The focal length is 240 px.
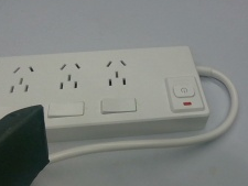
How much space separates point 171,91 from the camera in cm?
21.0

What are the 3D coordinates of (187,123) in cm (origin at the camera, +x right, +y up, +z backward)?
(5.6, -2.7, -20.5)

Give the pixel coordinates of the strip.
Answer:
[83,90]

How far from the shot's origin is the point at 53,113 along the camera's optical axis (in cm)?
20.4

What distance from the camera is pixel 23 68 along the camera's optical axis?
0.783ft

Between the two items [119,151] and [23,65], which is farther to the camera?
[23,65]

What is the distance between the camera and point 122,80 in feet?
0.738

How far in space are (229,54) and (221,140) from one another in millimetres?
114

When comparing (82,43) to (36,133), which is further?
(82,43)

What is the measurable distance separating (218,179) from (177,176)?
0.034m

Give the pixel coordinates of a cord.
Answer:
(182, 141)

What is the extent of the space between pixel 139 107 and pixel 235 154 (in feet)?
0.302

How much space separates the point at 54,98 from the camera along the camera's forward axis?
21.4 cm

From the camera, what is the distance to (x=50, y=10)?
13.37 inches

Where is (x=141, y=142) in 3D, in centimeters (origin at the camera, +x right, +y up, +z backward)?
(1.4, -3.8, -18.1)

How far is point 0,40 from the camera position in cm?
30.5

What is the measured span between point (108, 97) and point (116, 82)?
0.72 inches

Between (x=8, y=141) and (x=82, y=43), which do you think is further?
(x=82, y=43)

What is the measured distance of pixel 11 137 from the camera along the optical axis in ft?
0.236
